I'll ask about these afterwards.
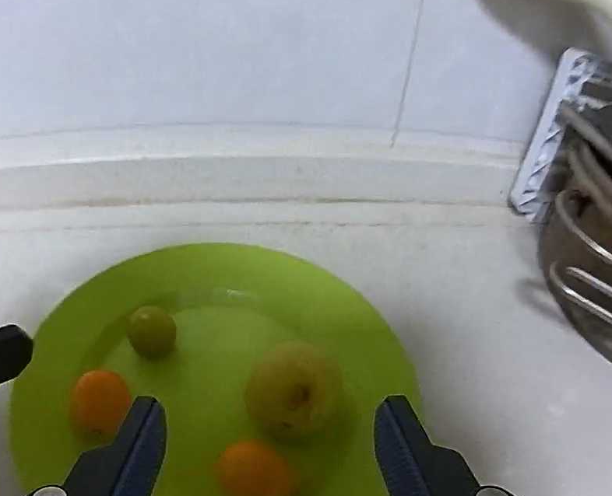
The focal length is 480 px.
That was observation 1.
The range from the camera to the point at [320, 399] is 210 millimeters.
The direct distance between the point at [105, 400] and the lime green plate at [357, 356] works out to 140 millimeters.
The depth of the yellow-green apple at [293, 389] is 210 millimeters.
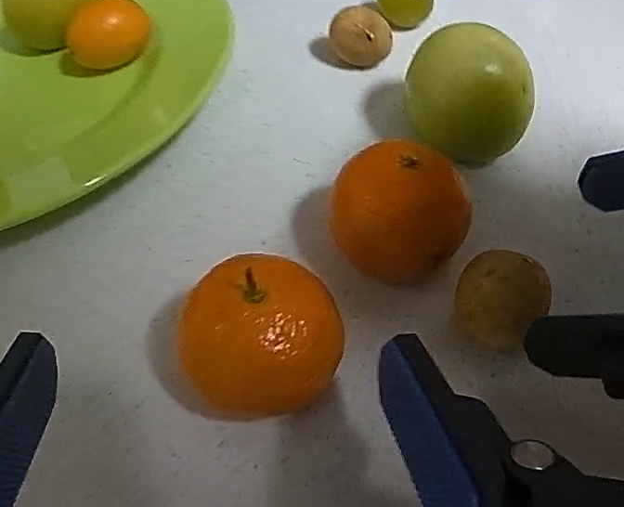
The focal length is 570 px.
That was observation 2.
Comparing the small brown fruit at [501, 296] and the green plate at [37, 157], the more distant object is the green plate.
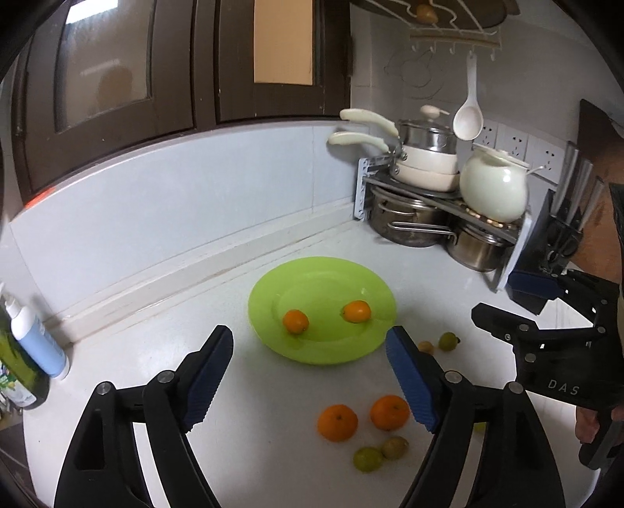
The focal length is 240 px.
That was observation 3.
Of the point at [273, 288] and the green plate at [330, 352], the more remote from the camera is the point at [273, 288].
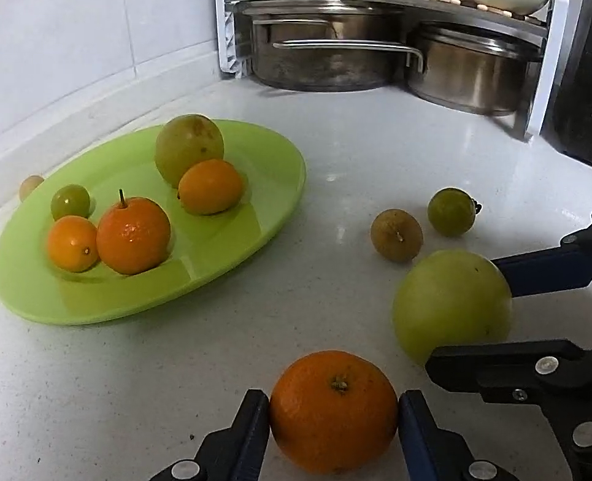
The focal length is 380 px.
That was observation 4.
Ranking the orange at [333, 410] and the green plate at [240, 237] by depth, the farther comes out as the green plate.
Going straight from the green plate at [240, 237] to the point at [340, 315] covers 64 millimeters.
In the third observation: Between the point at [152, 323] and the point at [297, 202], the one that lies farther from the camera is the point at [297, 202].
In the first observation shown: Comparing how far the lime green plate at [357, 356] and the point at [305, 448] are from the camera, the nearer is the point at [305, 448].
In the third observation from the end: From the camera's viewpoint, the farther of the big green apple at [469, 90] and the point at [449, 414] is the big green apple at [469, 90].
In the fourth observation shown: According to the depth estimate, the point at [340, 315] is 166 millimeters from the camera.
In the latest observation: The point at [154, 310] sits 174 millimeters from the camera.
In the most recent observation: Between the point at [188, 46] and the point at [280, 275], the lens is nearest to the point at [280, 275].
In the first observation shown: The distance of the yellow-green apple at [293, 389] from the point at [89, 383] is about 102 millimeters.
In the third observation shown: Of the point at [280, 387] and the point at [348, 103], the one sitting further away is the point at [348, 103].
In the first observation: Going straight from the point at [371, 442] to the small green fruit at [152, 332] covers 132 millimeters.
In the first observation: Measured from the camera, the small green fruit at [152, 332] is 252 millimeters away.
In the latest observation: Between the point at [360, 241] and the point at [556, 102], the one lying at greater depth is the point at [556, 102].
